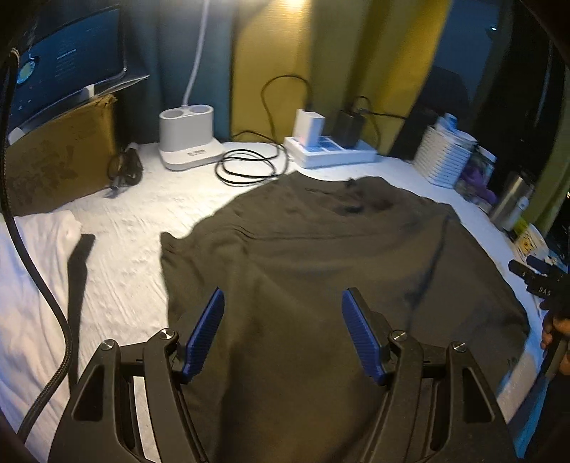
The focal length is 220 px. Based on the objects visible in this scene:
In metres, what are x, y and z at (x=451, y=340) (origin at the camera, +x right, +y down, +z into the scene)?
(0.178, 0.112, 0.160)

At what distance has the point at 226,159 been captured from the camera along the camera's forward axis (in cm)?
32.6

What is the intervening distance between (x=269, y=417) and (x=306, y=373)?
1.63 inches

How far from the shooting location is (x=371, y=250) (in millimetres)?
235

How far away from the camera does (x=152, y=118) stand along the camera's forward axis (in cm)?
28.6

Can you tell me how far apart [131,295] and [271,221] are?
0.162 m

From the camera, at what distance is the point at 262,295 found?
0.165 m

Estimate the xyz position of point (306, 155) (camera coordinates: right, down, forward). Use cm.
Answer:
(3.7, -12.5, 32.9)

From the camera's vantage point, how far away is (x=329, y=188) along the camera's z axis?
0.301 metres

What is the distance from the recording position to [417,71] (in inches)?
9.97

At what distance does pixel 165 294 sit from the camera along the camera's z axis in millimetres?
166

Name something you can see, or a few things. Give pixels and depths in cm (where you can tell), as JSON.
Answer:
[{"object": "cardboard box", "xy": [61, 153]}, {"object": "white folded cloth", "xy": [32, 285]}, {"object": "white textured table cover", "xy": [135, 221], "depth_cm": 21.1}, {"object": "dark olive-brown garment", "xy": [321, 256], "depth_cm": 21.3}]

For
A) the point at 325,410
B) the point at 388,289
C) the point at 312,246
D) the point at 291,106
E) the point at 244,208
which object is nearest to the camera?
the point at 325,410

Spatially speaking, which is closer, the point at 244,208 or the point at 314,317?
the point at 314,317

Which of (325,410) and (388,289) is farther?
(388,289)

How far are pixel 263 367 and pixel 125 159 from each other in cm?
31.9

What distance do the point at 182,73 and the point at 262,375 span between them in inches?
15.33

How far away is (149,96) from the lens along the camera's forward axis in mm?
251
